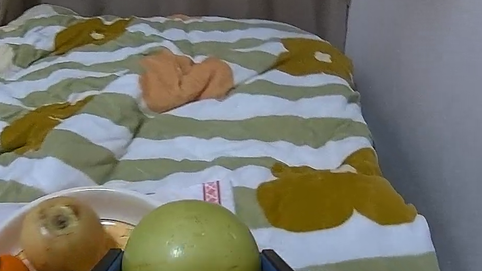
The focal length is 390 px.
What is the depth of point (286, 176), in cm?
59.3
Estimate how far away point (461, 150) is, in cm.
62.4
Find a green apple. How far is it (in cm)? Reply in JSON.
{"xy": [190, 259], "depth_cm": 12.0}
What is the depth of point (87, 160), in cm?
68.0
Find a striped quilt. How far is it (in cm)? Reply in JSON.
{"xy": [28, 108], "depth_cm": 84.2}
